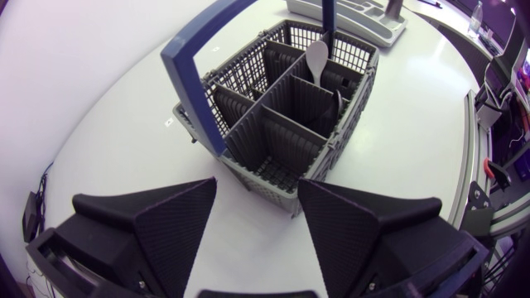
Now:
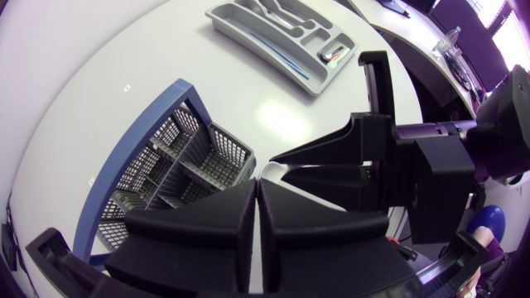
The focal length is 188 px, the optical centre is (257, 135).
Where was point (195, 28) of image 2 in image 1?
[272, 12]
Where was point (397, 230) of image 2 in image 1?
[488, 155]
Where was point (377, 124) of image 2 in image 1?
moved
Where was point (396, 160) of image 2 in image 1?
moved
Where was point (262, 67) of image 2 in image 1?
hidden
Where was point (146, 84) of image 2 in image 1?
[236, 44]
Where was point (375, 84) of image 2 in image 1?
moved
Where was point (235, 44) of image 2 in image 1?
[311, 19]
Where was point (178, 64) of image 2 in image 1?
hidden
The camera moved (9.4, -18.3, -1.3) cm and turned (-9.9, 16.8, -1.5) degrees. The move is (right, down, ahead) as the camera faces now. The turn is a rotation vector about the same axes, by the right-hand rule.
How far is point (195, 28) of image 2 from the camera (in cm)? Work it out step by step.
Match in image 1: (272, 12)
Lens distortion: too large to triangulate
Depth by eye ≈ 45.0 cm
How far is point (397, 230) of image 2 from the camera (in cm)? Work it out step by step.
Match in image 1: (488, 155)
Lens distortion: too large to triangulate
Depth by eye ≈ 27.3 cm
